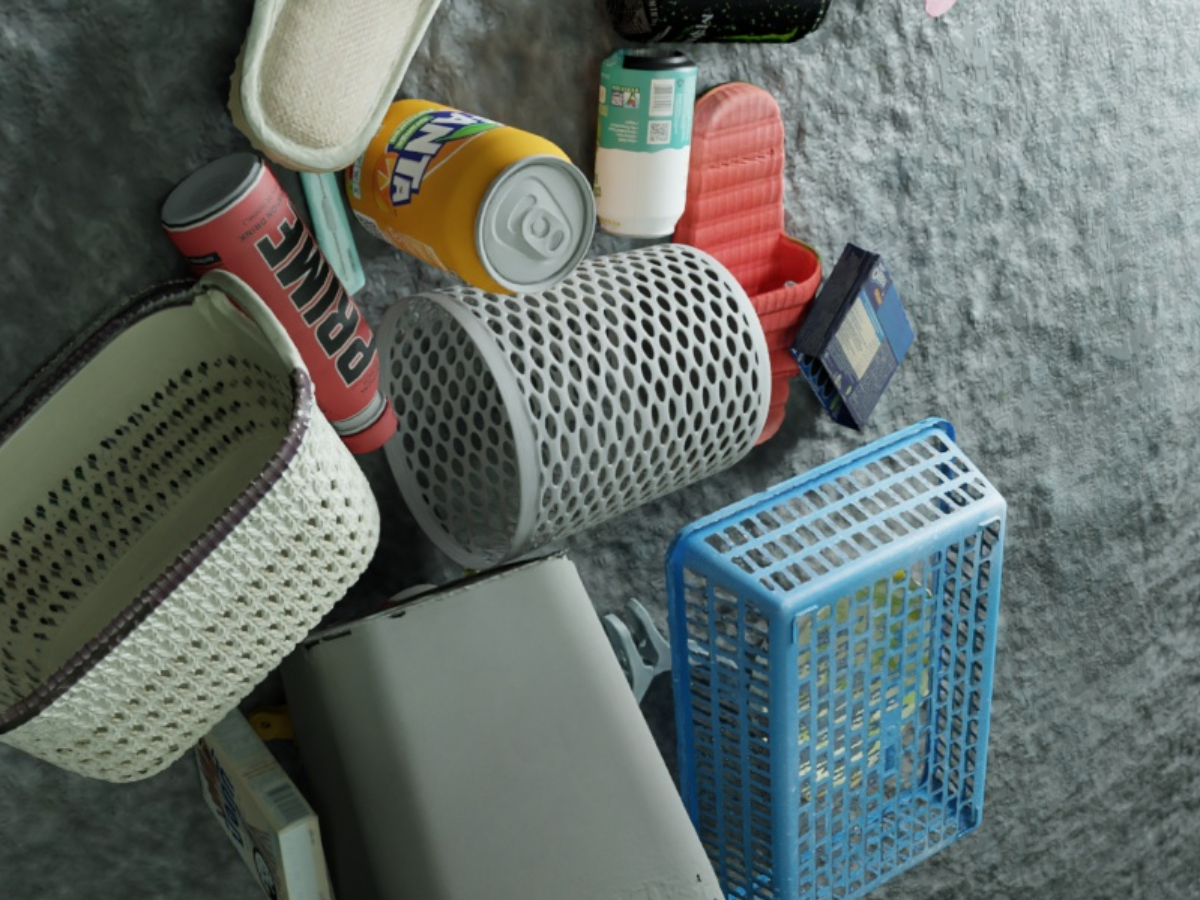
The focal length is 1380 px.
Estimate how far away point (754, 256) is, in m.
0.867
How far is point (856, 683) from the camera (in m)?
1.074
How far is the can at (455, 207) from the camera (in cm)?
71.7
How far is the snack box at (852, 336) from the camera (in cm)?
94.9
